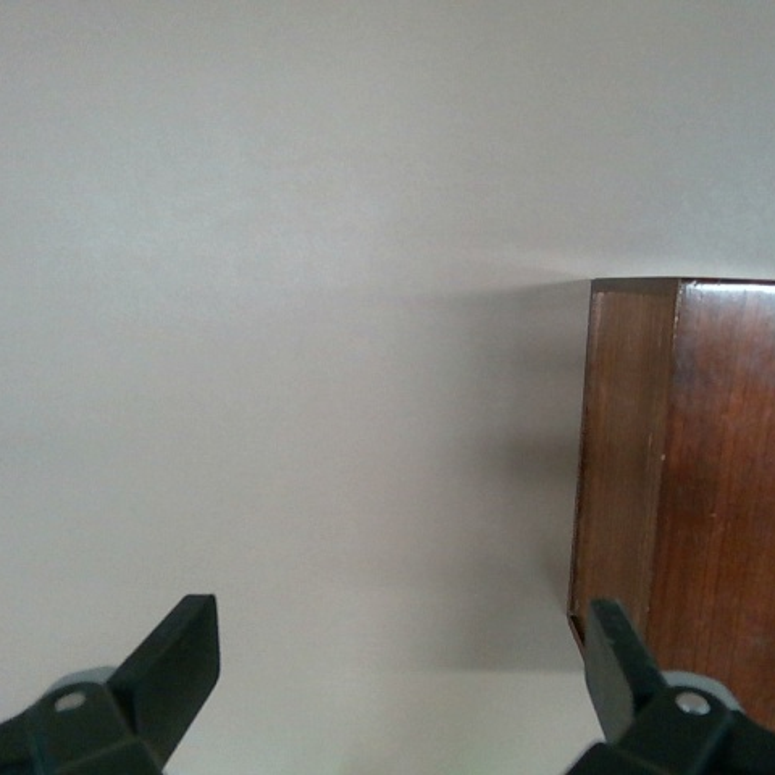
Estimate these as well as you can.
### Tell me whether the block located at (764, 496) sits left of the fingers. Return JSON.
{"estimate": false}

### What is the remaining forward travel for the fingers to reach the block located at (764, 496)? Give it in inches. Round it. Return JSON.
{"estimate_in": 10}

